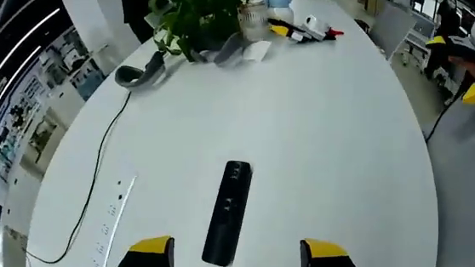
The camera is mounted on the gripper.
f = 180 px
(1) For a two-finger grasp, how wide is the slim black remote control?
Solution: 0.04 m
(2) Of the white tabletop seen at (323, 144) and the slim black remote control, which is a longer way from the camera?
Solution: The white tabletop
